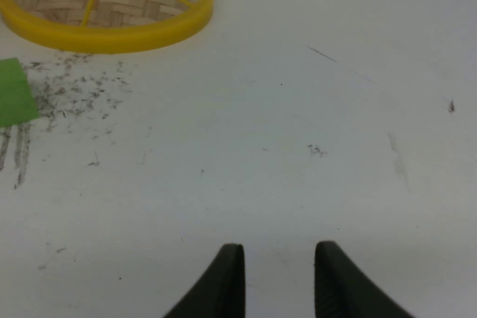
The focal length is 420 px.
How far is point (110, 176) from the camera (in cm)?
27.9
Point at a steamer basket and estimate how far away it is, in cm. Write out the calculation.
Location: (83, 21)
Edge pixels: (5, 22), (207, 22)
Size in the image = 207 - 5 = 202 px
Physical size ≈ 18.8 cm
Distance = focal length × physical size / size in the image = 420 × 18.8 / 202 = 39.1 cm
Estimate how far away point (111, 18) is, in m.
0.390
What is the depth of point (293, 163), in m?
0.303
